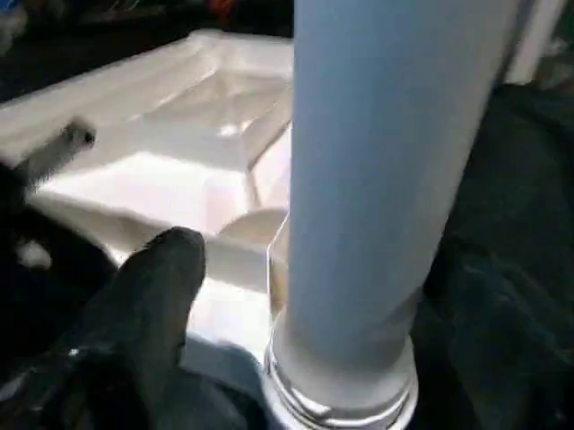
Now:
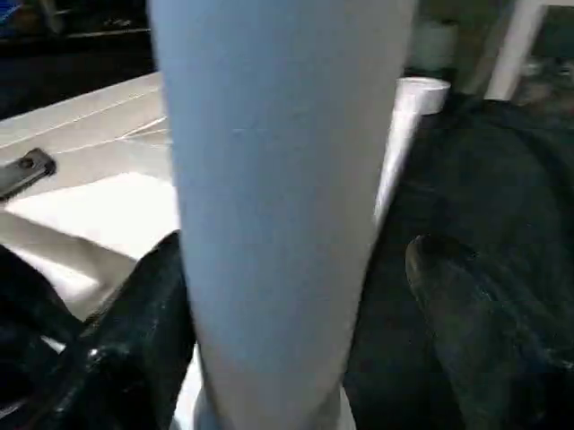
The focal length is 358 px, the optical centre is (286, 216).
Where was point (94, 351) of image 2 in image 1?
on the gripper
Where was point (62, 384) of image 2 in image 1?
on the gripper
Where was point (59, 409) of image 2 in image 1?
on the gripper
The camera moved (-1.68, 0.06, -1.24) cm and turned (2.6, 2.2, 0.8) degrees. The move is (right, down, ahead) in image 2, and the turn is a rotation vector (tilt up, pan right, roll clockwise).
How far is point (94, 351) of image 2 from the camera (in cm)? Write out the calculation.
Same point in image 1: it moves with the camera, so can't triangulate
Depth ≈ 6.0 cm
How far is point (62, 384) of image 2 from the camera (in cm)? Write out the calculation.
Same point in image 1: it moves with the camera, so can't triangulate
Depth ≈ 5.6 cm
